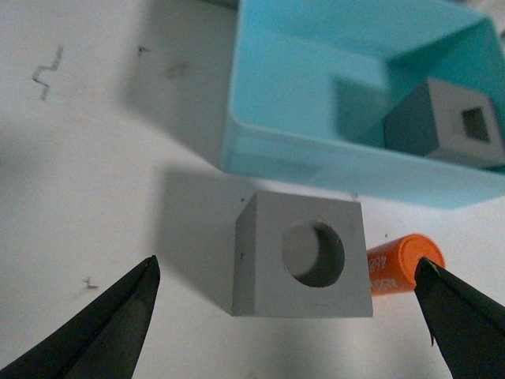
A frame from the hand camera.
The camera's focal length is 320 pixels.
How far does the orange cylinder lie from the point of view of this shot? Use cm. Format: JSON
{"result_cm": 25.2}
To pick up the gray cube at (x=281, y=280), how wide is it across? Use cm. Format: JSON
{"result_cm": 10.8}
